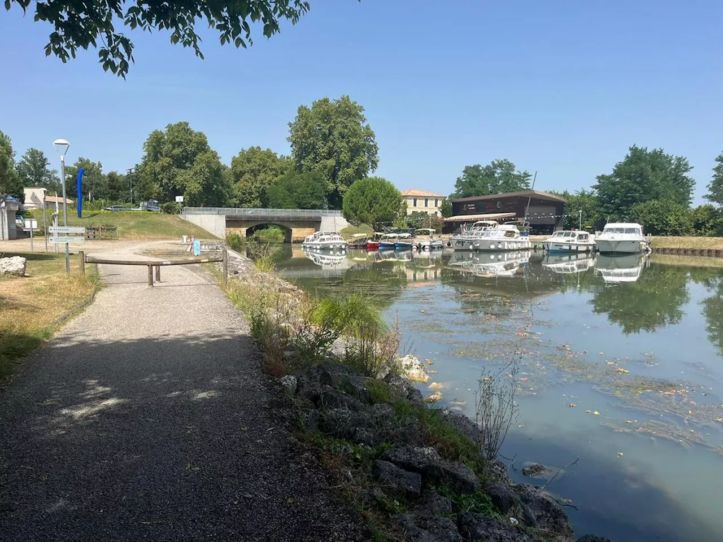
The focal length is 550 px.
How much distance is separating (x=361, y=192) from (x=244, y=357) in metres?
61.5

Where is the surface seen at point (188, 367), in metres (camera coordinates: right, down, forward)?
(-2.36, 1.32, 7.42)

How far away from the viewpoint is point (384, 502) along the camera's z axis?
412 centimetres

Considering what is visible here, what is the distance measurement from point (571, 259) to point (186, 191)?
4970 cm

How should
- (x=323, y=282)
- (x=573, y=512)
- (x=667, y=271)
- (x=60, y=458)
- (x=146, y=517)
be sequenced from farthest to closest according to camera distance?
1. (x=667, y=271)
2. (x=323, y=282)
3. (x=573, y=512)
4. (x=60, y=458)
5. (x=146, y=517)

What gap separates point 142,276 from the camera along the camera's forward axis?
18.8 m

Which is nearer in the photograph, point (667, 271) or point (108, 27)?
point (108, 27)

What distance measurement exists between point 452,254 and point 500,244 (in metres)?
4.55

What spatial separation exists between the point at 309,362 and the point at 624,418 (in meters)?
5.07

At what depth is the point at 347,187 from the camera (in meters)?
78.8

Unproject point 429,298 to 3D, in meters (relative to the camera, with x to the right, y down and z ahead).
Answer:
(2.71, 1.11, 21.72)

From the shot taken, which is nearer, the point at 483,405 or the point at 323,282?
the point at 483,405

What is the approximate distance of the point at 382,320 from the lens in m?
13.2

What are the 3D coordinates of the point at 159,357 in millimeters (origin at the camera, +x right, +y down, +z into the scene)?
(-2956, 1266, 7957)

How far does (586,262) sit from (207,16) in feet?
143

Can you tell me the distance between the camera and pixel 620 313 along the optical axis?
18.8 m

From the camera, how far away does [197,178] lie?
7306 centimetres

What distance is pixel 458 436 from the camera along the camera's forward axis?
6316 millimetres

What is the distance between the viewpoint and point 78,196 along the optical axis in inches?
1682

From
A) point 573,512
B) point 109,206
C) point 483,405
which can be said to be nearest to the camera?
point 573,512

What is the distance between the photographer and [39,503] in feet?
12.6

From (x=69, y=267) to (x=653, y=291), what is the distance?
78.9ft
